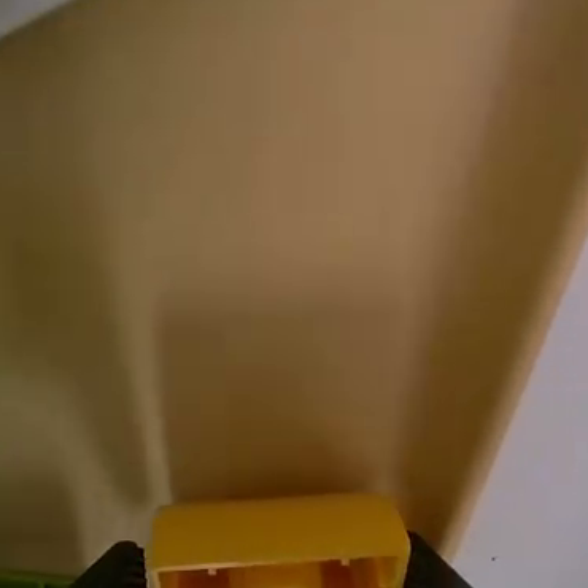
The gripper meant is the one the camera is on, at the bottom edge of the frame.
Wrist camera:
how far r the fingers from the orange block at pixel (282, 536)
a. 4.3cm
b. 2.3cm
b.
